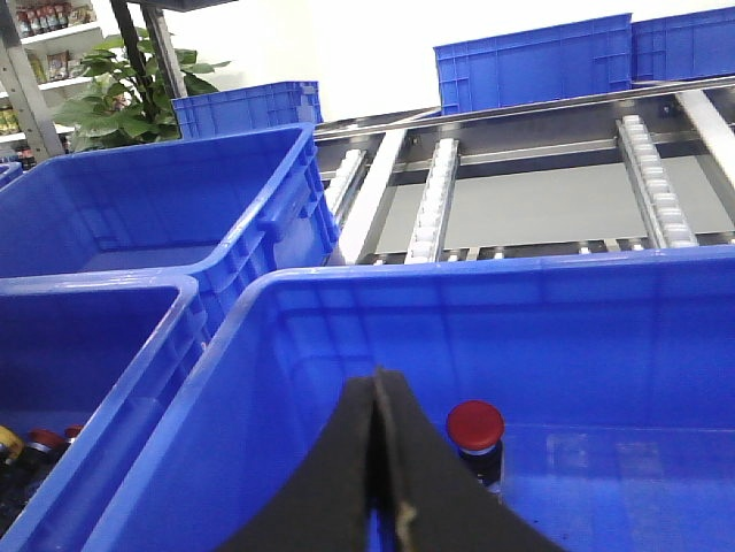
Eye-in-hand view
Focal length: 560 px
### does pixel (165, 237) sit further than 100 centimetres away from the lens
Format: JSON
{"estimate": false}

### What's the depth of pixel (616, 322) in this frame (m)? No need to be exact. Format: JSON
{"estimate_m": 0.39}

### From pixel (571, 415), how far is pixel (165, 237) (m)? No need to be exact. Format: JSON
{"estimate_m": 0.65}

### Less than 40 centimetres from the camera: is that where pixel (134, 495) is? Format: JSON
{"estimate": true}

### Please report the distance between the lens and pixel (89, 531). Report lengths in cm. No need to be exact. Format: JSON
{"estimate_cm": 32}

